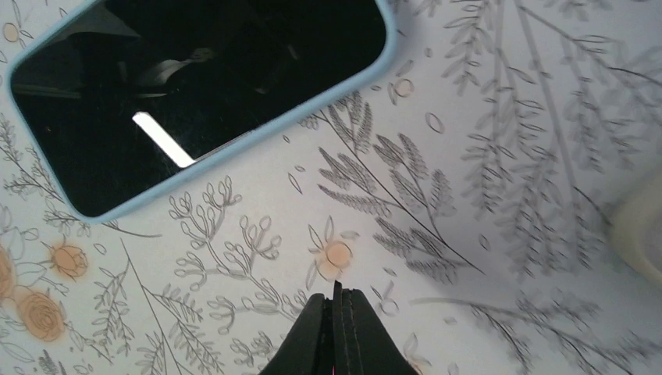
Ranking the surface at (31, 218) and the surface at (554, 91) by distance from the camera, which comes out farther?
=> surface at (31, 218)
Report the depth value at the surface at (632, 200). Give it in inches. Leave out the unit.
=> 4.3
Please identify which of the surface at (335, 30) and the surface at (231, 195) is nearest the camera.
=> surface at (335, 30)
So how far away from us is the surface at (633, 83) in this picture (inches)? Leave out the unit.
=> 4.1
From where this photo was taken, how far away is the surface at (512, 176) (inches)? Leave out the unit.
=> 4.6
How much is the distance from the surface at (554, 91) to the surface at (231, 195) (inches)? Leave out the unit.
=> 4.9
